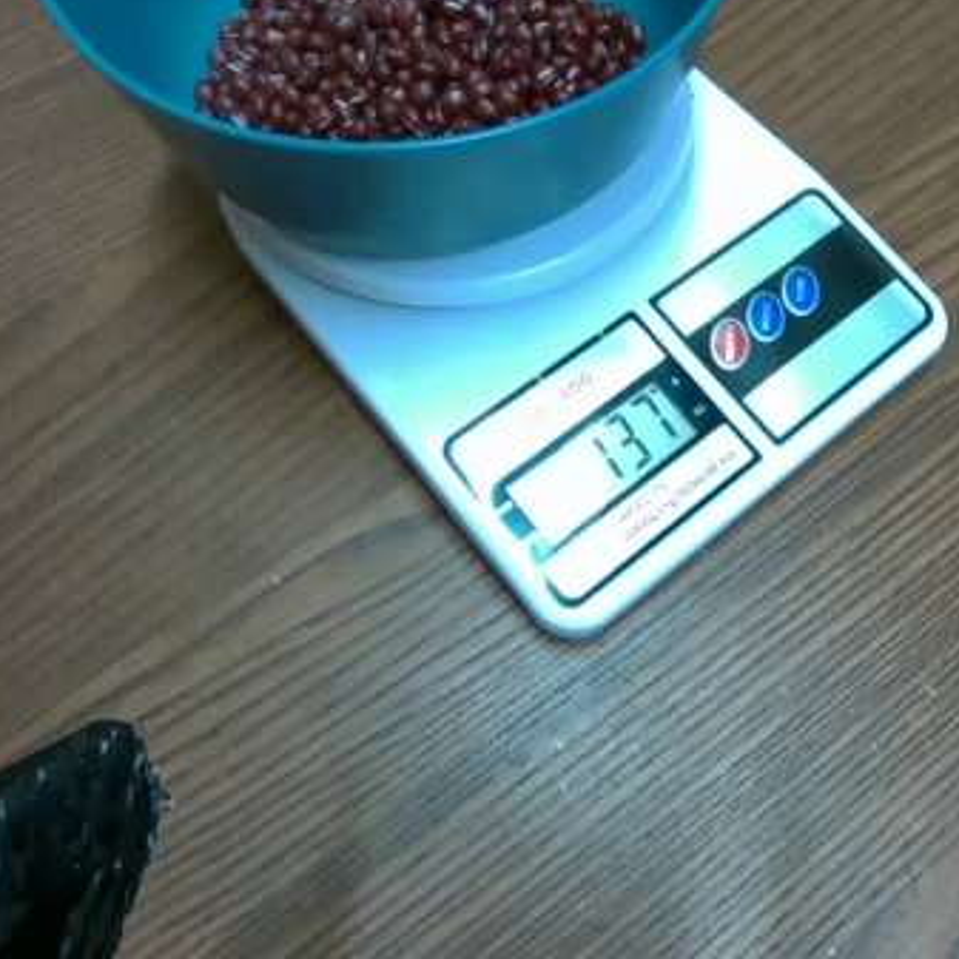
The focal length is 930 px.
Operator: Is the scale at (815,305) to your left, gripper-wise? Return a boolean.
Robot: False
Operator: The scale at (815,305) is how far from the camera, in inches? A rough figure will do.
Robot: 11 inches.
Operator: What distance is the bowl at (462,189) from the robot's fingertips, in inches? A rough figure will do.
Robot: 6 inches.
